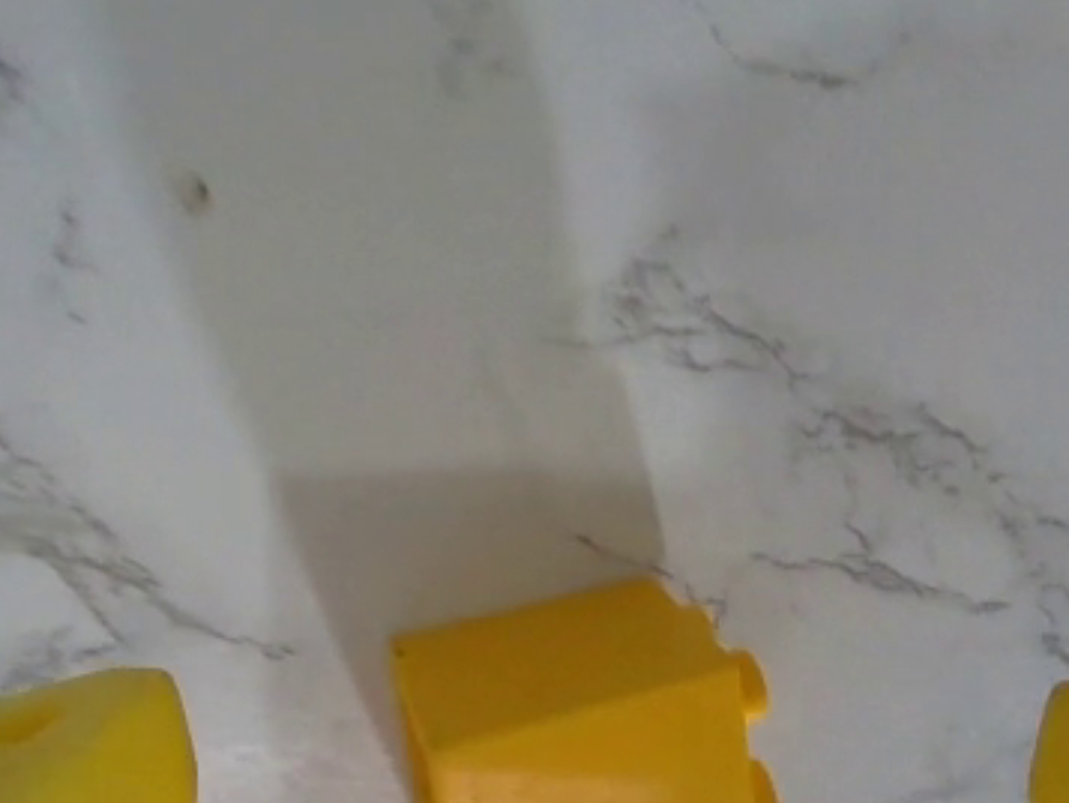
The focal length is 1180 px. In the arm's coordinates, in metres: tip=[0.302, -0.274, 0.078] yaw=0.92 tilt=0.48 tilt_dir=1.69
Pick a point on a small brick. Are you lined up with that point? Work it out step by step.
Small brick: at (546, 783)
Spot straight below the gripper: (439, 505)
Offset right in the picture ≈ 0.005 m
Offset up in the picture ≈ -0.025 m
Picture right, in the arm's axes = (cos(yaw), sin(yaw)) = (cos(0.92), sin(0.92)) = (0.606, 0.796)
Picture up, in the arm's axes = (-sin(yaw), cos(yaw)) = (-0.796, 0.606)
Move = offset right × picture right + offset up × picture up = 0.005 × (0.606, 0.796) + (-0.025) × (-0.796, 0.606) = (0.023, -0.011) m
Goal = tip + move = (0.302, -0.274) + (0.023, -0.011) = (0.325, -0.285) m
Distance to move = √(0.023² + (-0.011)²) = 0.025 m
Lined up (within 0.02 m)? 0.025 ≥ 0.02, so no
